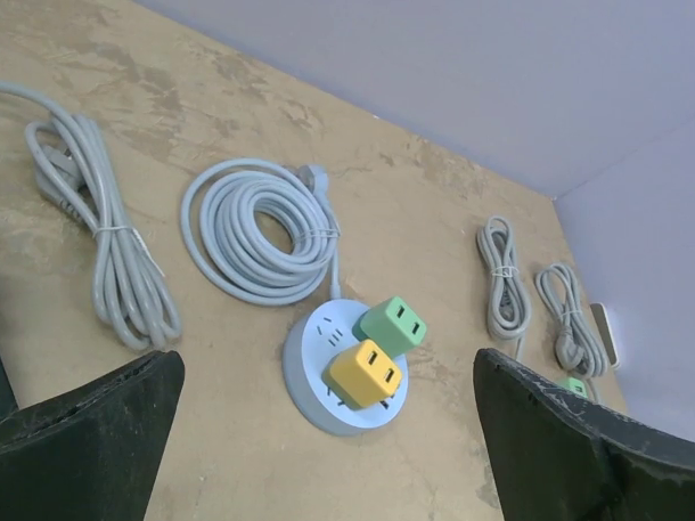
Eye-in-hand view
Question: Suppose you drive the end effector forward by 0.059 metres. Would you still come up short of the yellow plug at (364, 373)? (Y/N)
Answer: Y

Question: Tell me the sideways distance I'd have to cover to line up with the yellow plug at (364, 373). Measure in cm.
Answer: right: 1.7

